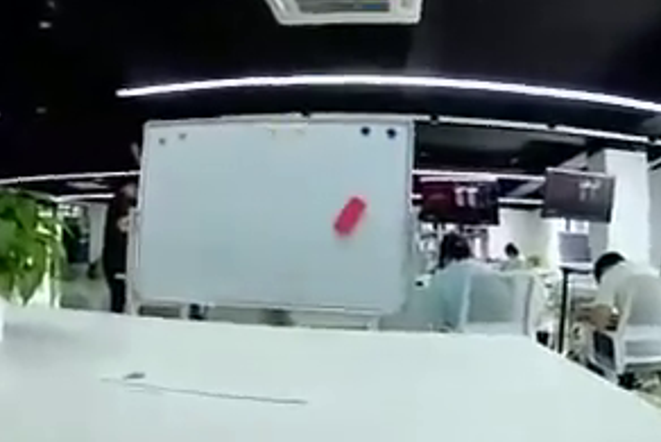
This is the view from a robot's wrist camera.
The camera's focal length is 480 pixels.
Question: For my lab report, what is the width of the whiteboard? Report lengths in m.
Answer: roughly 0.59 meters

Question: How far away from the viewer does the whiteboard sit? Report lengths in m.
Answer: roughly 1.48 meters

